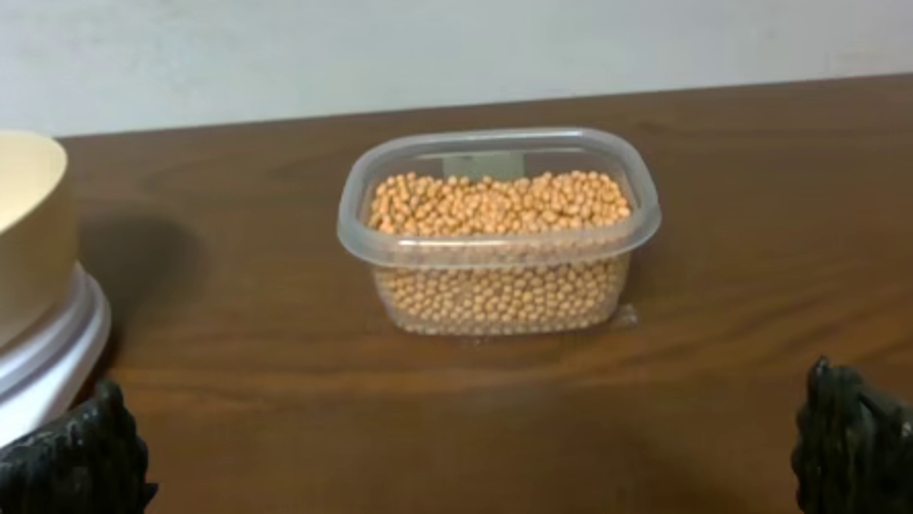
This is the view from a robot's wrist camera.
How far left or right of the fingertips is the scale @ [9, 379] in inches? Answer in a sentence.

The left/right gap between the gripper fingers and the scale @ [9, 379] measures 8.1 in left.

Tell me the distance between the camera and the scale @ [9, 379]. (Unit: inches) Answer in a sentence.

Measured from the camera, the scale @ [9, 379] is 12.0 in away.

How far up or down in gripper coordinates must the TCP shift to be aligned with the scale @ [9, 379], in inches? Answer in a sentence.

In the end effector's frame, the vertical correction needed to align with the scale @ [9, 379] is 5.0 in down.

